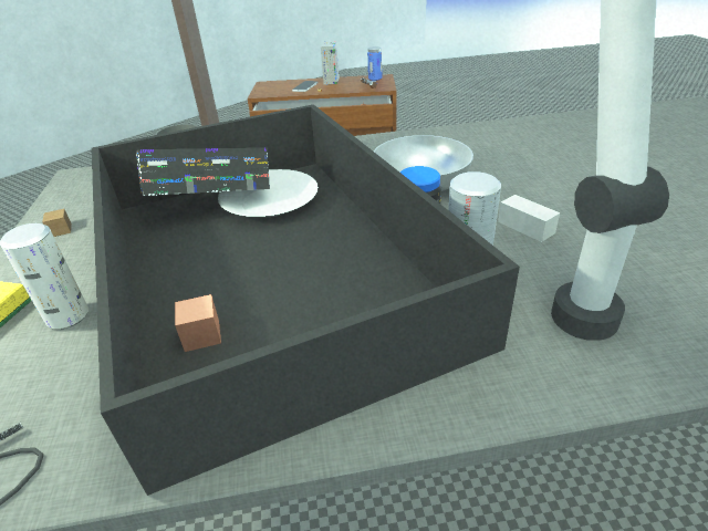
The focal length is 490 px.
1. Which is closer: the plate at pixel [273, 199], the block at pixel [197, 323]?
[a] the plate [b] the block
b
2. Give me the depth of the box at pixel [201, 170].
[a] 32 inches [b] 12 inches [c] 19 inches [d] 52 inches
a
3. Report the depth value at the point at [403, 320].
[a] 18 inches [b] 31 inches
a
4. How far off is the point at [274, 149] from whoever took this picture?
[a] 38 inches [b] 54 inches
a
